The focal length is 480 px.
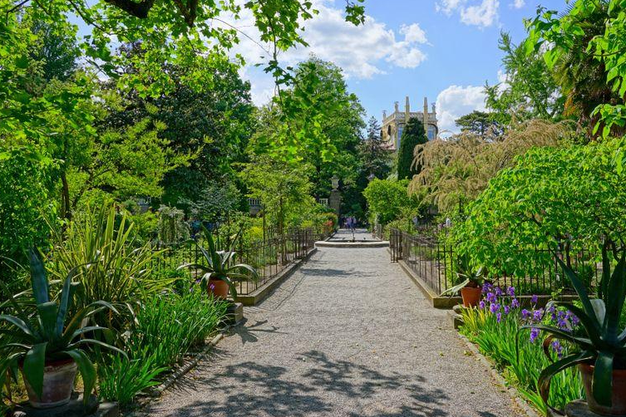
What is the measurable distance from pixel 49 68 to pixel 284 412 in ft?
128

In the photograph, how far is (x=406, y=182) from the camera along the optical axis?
1293 inches

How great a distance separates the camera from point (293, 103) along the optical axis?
6.70m

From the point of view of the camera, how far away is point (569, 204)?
565 cm

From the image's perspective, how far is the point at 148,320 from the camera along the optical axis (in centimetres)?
562

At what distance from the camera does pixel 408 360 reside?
5.79 metres

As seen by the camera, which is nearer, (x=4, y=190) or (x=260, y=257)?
(x=4, y=190)

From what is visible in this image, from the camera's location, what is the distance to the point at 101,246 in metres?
5.67

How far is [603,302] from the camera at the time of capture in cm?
369

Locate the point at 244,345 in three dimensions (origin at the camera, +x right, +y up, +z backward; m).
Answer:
(-0.92, -1.86, -6.61)

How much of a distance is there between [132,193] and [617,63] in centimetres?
1217

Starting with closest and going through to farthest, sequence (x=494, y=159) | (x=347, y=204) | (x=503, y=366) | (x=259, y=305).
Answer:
(x=503, y=366), (x=259, y=305), (x=494, y=159), (x=347, y=204)

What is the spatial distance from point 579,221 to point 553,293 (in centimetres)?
131

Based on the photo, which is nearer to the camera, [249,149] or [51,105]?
[51,105]

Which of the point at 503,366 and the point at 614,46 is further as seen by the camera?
the point at 503,366

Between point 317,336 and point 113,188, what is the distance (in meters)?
9.26

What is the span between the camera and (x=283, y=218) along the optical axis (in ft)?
66.3

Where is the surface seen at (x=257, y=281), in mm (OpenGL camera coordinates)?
(-1174, -1549, -10305)

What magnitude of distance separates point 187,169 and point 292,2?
2016cm

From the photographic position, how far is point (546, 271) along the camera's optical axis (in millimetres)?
10699

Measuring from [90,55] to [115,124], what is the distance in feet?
58.6

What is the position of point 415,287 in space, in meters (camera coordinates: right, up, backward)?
(2.42, -1.87, -11.17)

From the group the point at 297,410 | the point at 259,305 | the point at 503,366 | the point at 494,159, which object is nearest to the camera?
the point at 297,410
